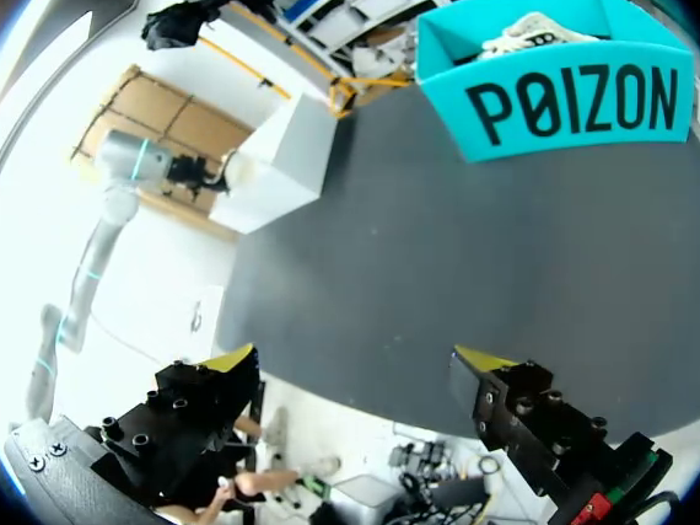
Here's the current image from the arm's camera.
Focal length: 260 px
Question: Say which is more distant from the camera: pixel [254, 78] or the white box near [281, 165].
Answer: The farther one is pixel [254, 78].

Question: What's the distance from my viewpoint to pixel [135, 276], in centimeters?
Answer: Around 113.3 centimeters.

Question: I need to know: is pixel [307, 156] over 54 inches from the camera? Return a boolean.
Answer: False

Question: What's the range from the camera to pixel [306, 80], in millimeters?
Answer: 1840 millimeters or so.

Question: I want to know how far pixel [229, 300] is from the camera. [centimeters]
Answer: Maybe 74.2 centimeters.

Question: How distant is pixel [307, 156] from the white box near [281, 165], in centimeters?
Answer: About 8.8 centimeters apart.

